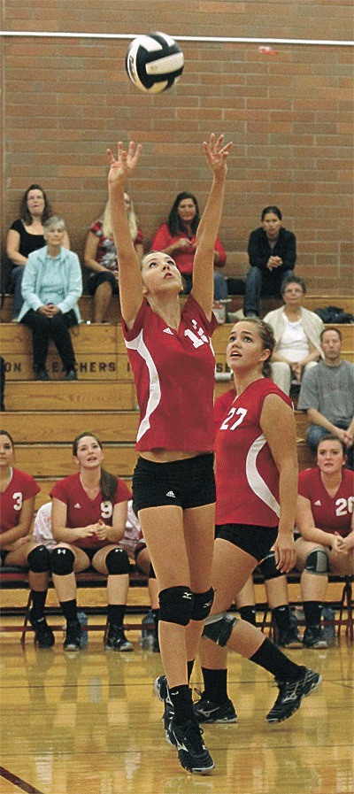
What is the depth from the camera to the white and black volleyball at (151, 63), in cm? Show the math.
Opposite edges: (154, 32), (155, 94)
True size across the view ~ 24.4 cm
Size in the image = sqrt((155 - 154)**2 + (94 - 32)**2) = 62 px
Focal length ~ 2260 px
Distance = focal length * true size / size in the image = 2260 * 24.4 / 62 = 889.4 cm
